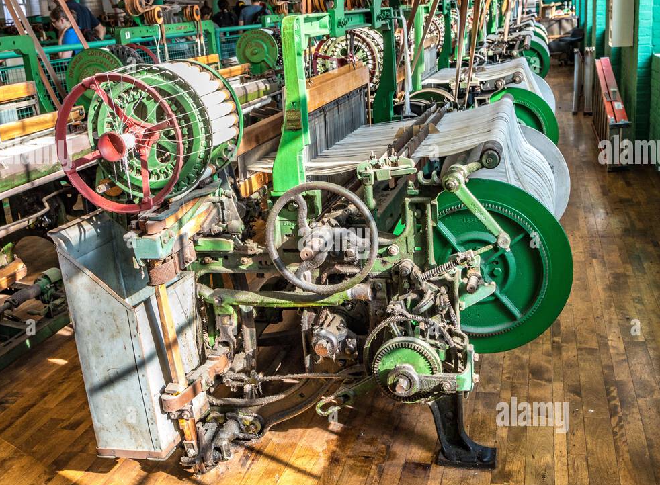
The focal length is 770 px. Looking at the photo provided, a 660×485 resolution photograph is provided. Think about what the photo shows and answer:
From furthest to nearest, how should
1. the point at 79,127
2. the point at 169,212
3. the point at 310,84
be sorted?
the point at 79,127 → the point at 310,84 → the point at 169,212

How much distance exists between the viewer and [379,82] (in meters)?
5.43

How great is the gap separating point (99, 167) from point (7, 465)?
1432 millimetres

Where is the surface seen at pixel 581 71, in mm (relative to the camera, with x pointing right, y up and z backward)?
(4167, 2827, -12878)

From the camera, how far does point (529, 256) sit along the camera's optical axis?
3.45m

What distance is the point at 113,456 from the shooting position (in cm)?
309

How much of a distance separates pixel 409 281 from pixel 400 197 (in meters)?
0.93

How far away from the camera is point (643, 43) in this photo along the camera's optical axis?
315 inches

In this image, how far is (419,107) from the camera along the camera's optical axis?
5.77m

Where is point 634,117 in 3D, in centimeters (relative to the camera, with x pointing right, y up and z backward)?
(328, 135, -837)

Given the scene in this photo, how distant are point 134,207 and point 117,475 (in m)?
1.20

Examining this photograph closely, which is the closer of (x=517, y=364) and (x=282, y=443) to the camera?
(x=282, y=443)

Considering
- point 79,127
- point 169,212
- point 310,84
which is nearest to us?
point 169,212

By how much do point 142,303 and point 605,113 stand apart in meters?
6.94

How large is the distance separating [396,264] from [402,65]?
321cm

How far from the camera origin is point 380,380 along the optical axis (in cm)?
296

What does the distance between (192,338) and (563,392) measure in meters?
1.78

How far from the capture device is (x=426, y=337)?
9.73 feet

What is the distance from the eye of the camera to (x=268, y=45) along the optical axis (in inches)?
291

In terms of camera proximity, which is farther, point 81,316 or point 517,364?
point 517,364

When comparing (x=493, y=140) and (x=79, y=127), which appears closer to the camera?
(x=493, y=140)

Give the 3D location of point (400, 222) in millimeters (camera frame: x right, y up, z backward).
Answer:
(349, 100, -3798)

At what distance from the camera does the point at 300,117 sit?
3319mm
